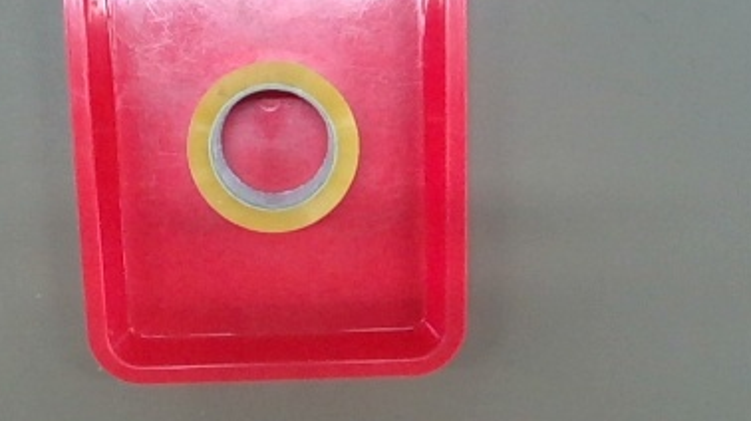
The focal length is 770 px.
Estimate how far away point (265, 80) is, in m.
0.496
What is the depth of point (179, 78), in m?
0.544
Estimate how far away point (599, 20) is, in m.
0.540
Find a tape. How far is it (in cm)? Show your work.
Pixel: (249, 207)
Endpoints: (187, 146), (358, 146)
Size in the image = 358 − 187 = 171 px
True size ≈ 11.1 cm
Depth = focal length × true size / size in the image = 770 × 11.1 / 171 = 50.0 cm
